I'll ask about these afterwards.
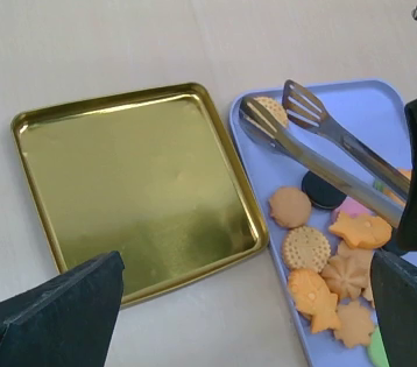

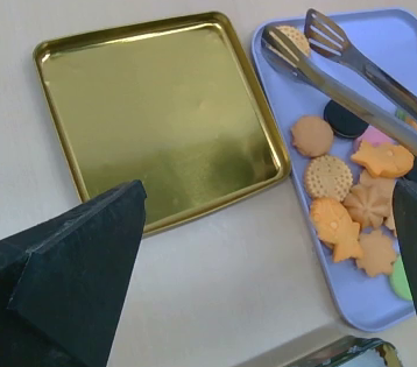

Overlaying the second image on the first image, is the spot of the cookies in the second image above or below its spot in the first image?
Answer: Above.
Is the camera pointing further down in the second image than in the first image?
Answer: Yes.
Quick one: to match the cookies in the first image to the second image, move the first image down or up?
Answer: Up.
